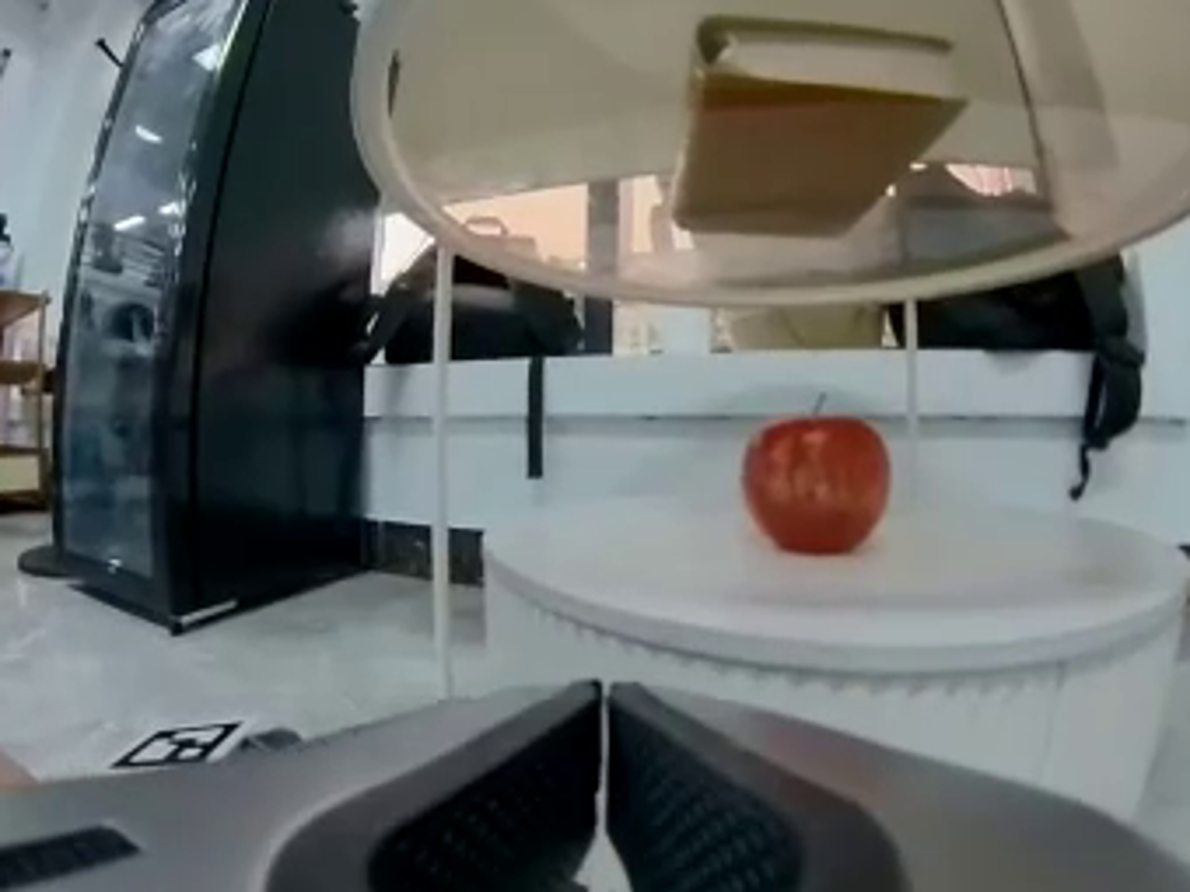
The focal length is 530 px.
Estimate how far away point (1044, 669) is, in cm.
12.9
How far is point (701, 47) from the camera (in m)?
0.268
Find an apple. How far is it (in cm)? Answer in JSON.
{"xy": [820, 473], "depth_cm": 24.7}
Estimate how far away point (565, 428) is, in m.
0.865
